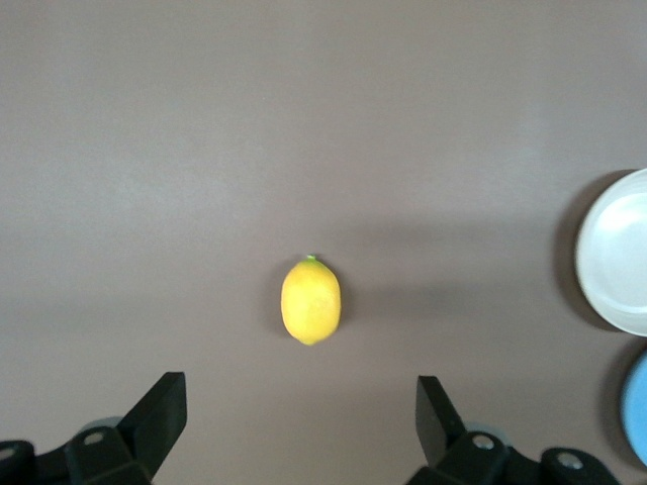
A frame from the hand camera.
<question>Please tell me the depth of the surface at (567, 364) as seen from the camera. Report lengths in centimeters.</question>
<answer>Around 47.7 centimeters</answer>
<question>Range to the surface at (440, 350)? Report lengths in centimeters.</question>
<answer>Around 46.5 centimeters</answer>
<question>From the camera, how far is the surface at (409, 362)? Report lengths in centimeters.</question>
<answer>Around 46.4 centimeters</answer>
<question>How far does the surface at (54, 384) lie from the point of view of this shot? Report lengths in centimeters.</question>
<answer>Around 43.7 centimeters</answer>
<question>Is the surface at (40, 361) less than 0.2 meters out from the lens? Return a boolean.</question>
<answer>False</answer>
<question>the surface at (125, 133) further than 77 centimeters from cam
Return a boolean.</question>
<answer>False</answer>
